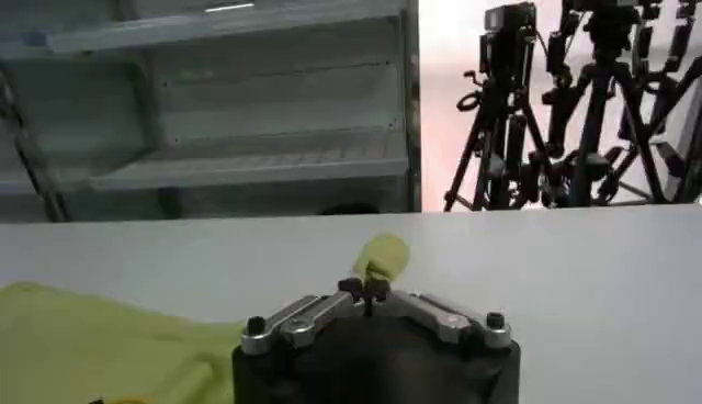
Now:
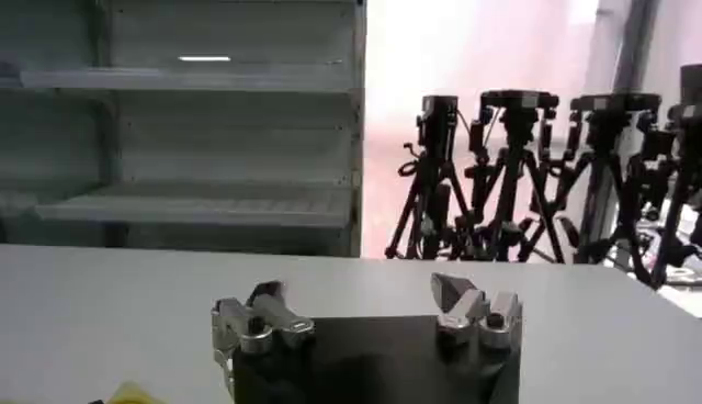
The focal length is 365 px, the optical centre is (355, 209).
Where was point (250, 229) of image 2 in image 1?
[300, 184]
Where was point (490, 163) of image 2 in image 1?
[573, 83]
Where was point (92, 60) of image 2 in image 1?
[116, 16]
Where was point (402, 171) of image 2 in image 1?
[461, 106]
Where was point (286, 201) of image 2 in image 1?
[337, 150]
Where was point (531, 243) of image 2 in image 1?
[617, 176]
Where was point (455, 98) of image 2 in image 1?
[531, 5]
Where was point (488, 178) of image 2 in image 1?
[571, 102]
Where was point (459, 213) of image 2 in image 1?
[533, 148]
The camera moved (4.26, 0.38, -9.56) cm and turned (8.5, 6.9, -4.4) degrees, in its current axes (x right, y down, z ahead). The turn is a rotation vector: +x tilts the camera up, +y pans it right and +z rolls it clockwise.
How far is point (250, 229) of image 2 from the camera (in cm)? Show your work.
Match in image 1: (300, 184)
Lens distortion: small
Without the rotation = (300, 184) rotated by (-8.5, -6.9, 4.4) degrees = (254, 232)
Parallax in x = 254 - 250 = 4 px, too small to triangulate
Depth ~ 137.2 cm
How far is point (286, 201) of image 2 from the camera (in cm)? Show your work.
Match in image 1: (337, 150)
Lens distortion: small
Without the rotation = (337, 150) rotated by (-8.5, -6.9, 4.4) degrees = (295, 201)
Parallax in x = 295 - 286 = 9 px, too small to triangulate
Depth ~ 113.0 cm
